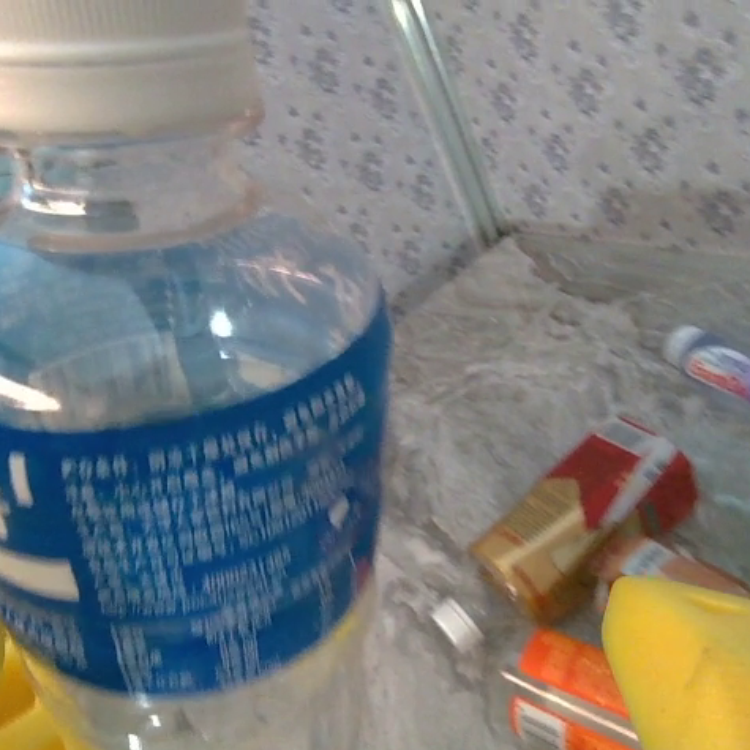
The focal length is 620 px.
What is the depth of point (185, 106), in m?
0.064
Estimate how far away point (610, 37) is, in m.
0.554
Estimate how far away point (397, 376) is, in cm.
68.4
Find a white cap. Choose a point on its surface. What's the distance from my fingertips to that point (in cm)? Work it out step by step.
Where the fingertips would meet: at (302, 613), depth ≈ 9.3 cm
White cap: at (681, 338), depth ≈ 46.3 cm
Ahead = object depth - fingertip depth = 46.3 - 9.3 = 37.0 cm
Right of the fingertips ≈ 29.1 cm
Down from the fingertips ≈ -6.6 cm
Straight-line distance = √(ahead² + right² + down²) = √(37.0² + 29.1² + (-6.6)²) = 47.5 cm
